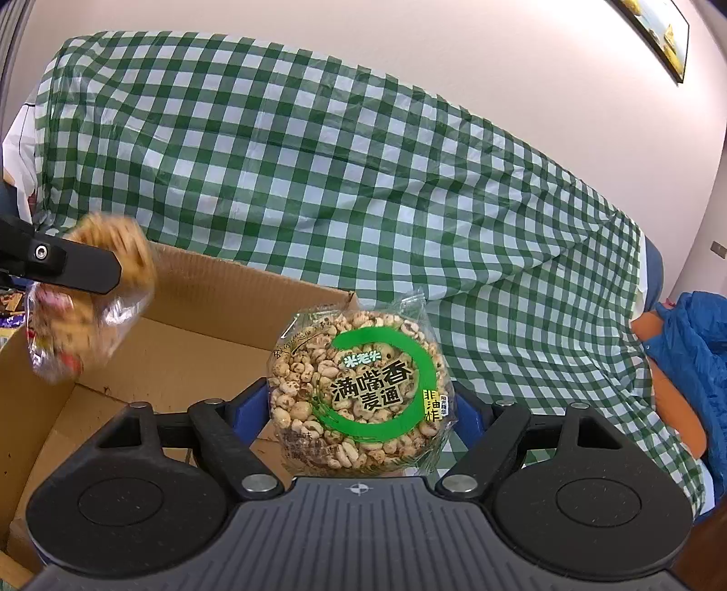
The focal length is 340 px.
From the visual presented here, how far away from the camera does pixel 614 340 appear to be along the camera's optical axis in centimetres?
79.8

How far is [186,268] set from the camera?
1.089 ft

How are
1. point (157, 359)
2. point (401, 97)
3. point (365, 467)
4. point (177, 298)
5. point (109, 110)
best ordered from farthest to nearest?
point (401, 97) → point (109, 110) → point (177, 298) → point (157, 359) → point (365, 467)

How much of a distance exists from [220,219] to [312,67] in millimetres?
336

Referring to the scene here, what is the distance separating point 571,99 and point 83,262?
3.560ft

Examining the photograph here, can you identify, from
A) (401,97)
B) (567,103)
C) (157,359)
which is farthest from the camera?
(567,103)

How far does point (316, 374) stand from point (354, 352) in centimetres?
1.5

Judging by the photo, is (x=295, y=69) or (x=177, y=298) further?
(x=295, y=69)

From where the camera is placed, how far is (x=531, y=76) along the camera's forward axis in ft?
2.139

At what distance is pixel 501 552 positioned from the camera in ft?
0.124

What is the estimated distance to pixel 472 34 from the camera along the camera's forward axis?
589mm

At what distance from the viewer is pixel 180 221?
1.726 ft

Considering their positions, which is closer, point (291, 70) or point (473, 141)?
point (291, 70)

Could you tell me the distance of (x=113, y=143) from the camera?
0.430m

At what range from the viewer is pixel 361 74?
0.549 metres

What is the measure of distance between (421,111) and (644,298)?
94.3 centimetres

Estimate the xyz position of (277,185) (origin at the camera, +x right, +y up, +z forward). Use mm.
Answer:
(-145, 211, 564)

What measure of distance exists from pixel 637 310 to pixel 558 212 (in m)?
0.511

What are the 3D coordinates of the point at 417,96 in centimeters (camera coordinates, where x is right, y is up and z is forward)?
(11.6, 41.9, 58.3)

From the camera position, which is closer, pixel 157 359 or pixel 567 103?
pixel 157 359

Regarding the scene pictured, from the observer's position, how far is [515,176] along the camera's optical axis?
66.4 cm

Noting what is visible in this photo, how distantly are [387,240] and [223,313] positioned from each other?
1.143 ft

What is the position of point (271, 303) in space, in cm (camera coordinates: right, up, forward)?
(-9.7, 0.2, 36.4)
